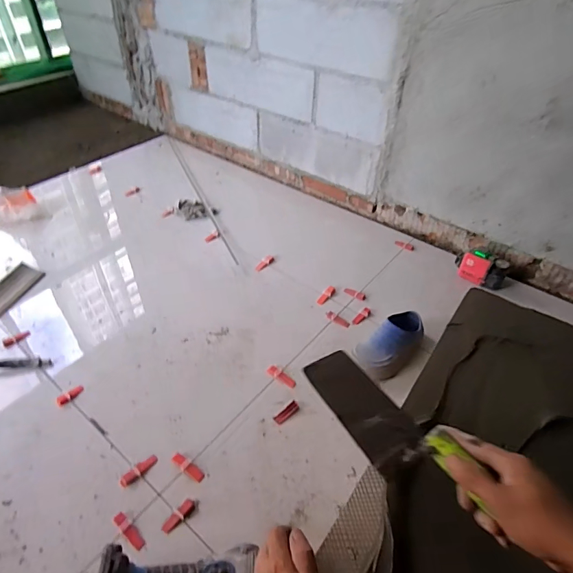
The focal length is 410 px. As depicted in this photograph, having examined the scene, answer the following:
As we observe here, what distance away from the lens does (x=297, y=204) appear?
1754 mm

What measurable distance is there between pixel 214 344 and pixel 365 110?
95.4cm

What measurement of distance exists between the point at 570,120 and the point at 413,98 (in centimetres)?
43.5

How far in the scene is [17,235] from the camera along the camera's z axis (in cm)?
162.5

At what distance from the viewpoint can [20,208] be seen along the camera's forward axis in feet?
5.290

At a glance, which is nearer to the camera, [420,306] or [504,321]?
[504,321]

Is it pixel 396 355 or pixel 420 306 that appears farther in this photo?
pixel 420 306

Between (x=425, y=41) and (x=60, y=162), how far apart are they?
1742mm

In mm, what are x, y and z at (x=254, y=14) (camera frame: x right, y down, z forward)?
(-121, -1006, 1511)

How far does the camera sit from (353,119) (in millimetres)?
1490

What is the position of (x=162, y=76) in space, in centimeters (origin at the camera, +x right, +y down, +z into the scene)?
(-62.3, -105.0, 202.2)

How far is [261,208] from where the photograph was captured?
5.706 feet

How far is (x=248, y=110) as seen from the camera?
5.932ft

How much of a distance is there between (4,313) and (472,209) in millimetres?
1558

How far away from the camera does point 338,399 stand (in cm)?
55.2

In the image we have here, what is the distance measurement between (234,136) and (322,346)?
122.8 cm

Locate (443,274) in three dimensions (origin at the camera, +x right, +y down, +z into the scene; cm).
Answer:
(54.0, -4.2, 143.1)

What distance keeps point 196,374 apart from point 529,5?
125.5cm

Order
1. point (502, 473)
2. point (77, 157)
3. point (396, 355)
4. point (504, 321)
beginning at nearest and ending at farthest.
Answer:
point (502, 473), point (504, 321), point (396, 355), point (77, 157)

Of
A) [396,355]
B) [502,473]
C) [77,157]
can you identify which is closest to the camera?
[502,473]

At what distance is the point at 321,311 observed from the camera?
1.297m

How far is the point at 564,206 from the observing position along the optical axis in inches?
48.42

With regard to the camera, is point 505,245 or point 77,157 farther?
point 77,157
